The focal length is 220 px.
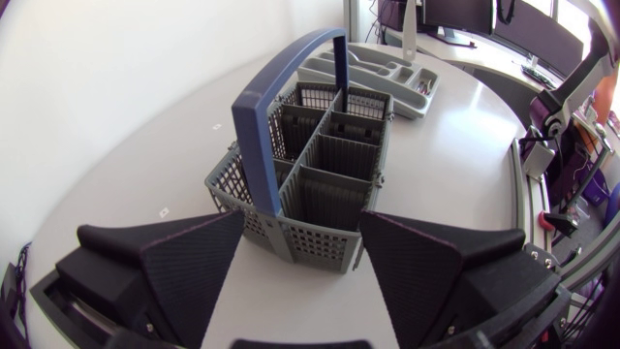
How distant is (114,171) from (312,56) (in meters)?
0.626

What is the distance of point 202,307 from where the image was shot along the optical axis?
0.061 metres

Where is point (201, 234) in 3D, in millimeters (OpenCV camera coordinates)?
(-33, 25, 65)

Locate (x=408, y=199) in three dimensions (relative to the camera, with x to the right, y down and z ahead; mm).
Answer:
(159, 61, 294)

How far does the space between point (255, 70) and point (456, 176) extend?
676 millimetres

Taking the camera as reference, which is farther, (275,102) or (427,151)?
(427,151)

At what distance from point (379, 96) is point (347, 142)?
104 millimetres

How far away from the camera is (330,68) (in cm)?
56.3

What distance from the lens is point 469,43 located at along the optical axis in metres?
1.010

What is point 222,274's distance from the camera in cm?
7.8

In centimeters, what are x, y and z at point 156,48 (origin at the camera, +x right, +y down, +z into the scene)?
(-42.9, -32.4, 49.0)

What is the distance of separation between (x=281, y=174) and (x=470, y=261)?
0.678ft

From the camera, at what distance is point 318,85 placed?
32.1 centimetres

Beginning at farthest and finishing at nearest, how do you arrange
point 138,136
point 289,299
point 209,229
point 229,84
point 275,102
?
point 229,84 > point 138,136 > point 275,102 > point 289,299 > point 209,229

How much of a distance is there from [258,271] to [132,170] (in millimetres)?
389

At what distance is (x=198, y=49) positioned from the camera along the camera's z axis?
0.607 metres

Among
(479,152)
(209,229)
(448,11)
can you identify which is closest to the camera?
(209,229)

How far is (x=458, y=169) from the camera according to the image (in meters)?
0.320

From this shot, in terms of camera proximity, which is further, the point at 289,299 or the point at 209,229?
the point at 289,299

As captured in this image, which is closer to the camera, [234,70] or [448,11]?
[234,70]

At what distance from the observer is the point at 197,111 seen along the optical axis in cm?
54.3

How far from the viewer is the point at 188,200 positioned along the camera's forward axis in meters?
0.328

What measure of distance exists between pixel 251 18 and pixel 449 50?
0.991 meters
